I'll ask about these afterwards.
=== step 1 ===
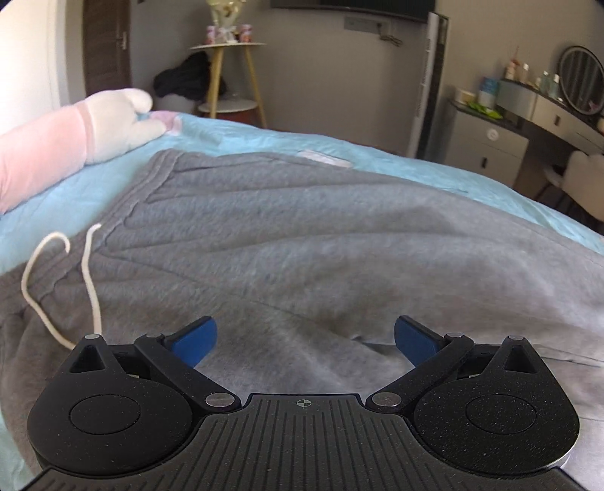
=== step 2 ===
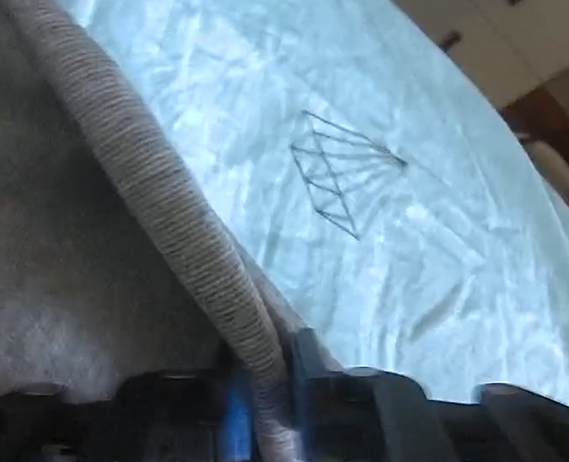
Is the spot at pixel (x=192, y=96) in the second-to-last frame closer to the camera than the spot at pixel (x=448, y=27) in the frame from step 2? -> No
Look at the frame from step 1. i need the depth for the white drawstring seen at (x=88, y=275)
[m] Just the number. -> 0.186
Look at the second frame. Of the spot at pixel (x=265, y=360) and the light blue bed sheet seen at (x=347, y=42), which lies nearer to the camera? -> spot at pixel (x=265, y=360)
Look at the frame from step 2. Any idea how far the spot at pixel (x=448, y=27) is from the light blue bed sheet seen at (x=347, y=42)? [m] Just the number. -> 1.044
